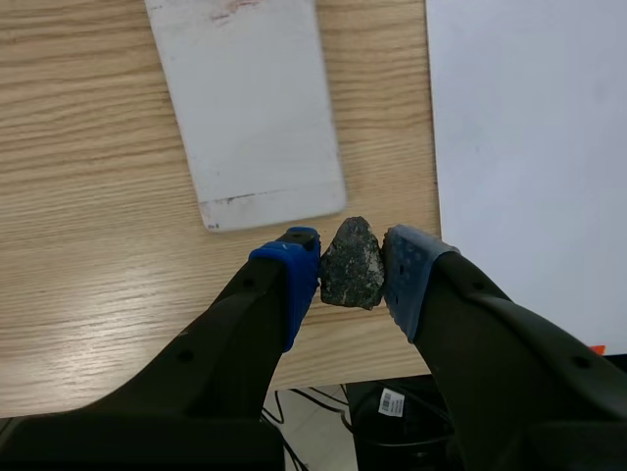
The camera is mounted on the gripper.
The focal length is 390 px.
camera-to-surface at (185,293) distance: 0.187 m
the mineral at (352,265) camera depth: 0.127 m
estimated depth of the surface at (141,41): 0.154 m
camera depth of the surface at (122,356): 0.200 m
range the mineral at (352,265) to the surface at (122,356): 0.144 m
